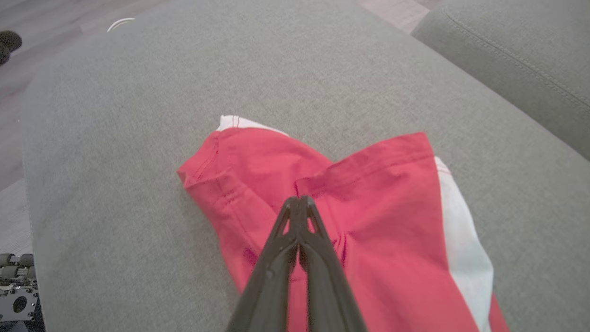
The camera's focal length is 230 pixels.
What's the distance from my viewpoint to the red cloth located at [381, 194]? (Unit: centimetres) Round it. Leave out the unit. 15
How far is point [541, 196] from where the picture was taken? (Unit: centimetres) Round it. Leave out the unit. 17
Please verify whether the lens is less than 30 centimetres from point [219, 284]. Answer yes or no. Yes.
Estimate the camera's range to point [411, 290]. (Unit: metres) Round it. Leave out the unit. 0.12
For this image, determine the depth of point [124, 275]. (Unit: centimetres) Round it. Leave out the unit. 17
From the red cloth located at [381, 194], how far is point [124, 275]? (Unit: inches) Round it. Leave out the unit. 8
